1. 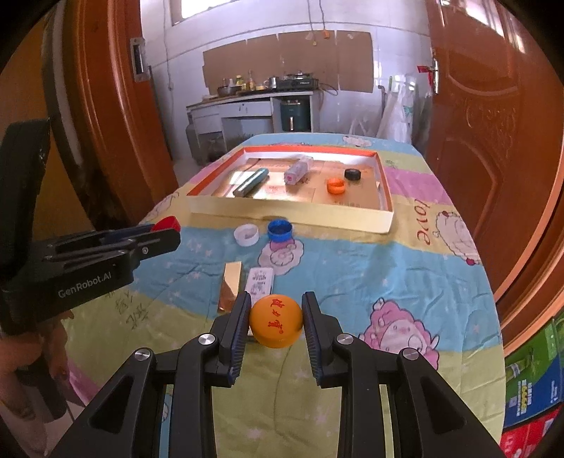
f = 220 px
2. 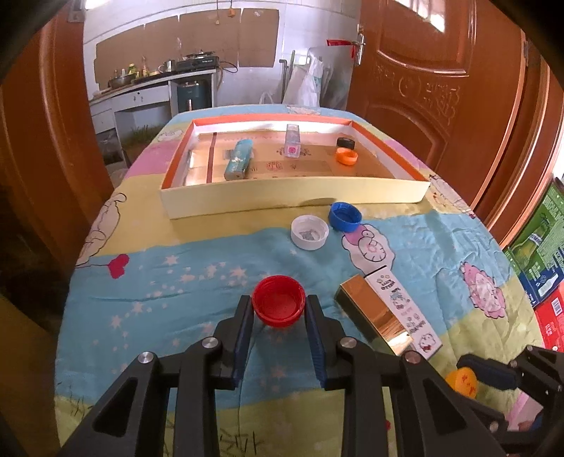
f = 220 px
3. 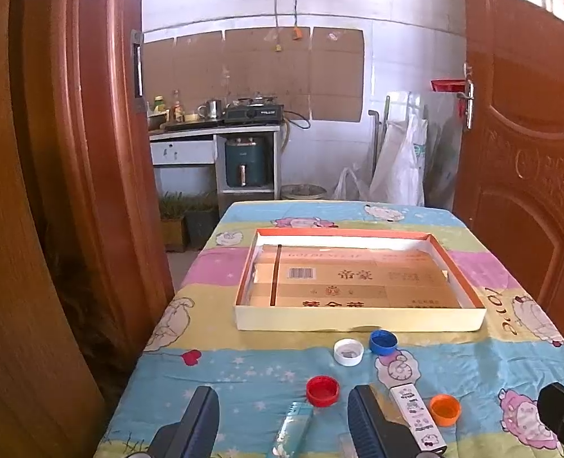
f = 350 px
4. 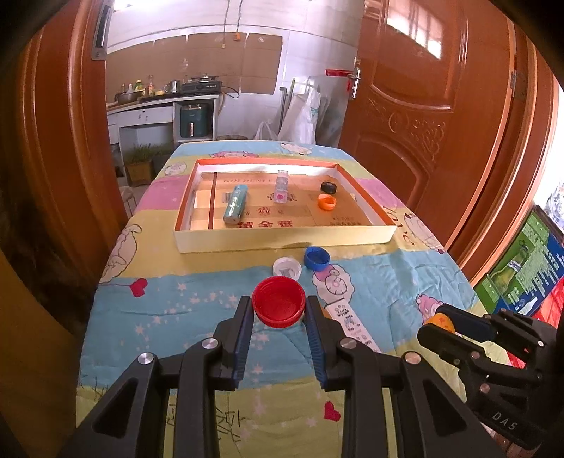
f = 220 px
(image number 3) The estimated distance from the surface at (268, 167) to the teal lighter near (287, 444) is 181.6 cm.
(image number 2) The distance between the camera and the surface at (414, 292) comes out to 14.8 cm.
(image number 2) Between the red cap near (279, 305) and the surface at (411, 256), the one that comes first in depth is the red cap near (279, 305).
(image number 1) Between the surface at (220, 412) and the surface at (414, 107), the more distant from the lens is the surface at (414, 107).
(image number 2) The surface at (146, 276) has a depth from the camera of 14.0 cm.
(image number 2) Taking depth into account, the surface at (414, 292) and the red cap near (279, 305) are 11.2 cm apart.
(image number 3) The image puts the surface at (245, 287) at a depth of 43.0 cm.
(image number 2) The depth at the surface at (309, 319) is 10.4 cm.
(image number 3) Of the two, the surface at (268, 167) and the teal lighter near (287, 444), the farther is the surface at (268, 167).
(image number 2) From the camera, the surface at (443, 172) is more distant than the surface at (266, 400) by 41.7 cm.
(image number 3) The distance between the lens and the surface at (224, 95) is 219.9 cm.
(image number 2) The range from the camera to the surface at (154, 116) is 140.5 cm.
